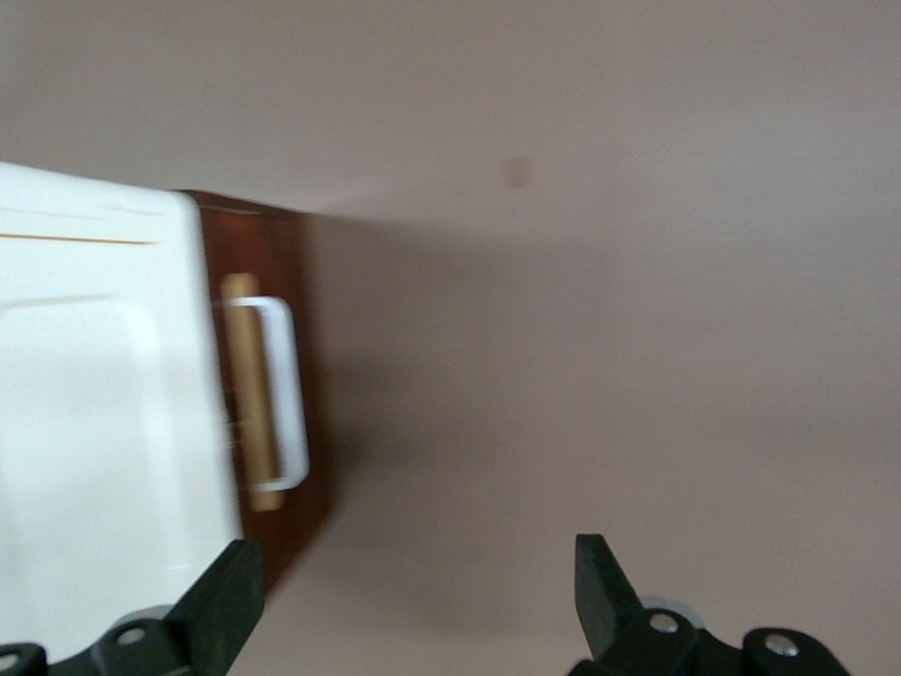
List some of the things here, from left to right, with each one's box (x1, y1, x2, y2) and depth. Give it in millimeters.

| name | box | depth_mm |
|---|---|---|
| white plastic container | [0, 163, 239, 661] | 323 |
| brown wooden cabinet | [186, 192, 331, 590] | 475 |

